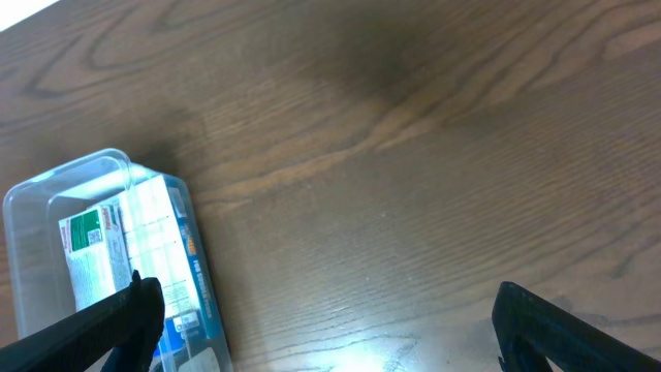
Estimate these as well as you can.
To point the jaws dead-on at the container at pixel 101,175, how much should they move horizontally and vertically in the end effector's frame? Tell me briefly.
Move 21.3 centimetres to the left and 5.0 centimetres down.
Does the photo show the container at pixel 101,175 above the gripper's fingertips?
Yes.
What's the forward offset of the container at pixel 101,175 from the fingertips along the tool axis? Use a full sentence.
The fingertips would come level with the container at pixel 101,175 after a forward move of 21.4 centimetres.
